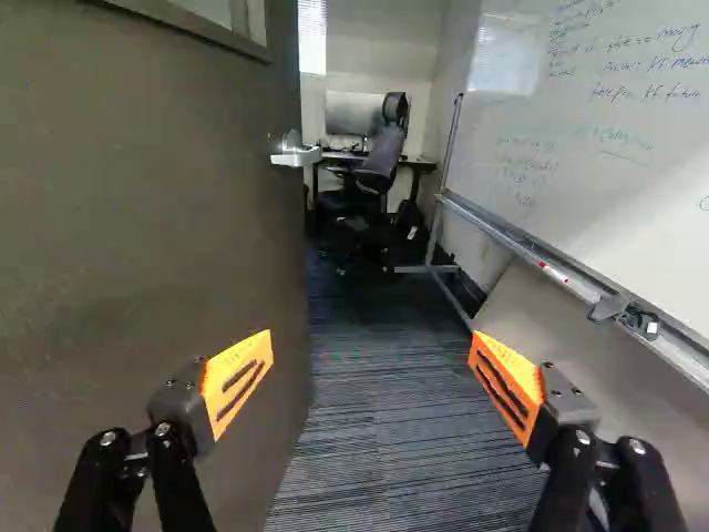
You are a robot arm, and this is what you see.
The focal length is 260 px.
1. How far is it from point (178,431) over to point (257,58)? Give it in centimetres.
~53.4 cm.
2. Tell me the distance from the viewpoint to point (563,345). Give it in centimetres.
~106.0 cm.
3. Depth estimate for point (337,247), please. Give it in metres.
~2.485 m.
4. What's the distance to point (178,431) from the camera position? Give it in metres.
~0.103 m.
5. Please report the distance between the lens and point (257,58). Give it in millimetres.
~422 mm.
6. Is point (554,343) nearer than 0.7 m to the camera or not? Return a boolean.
False
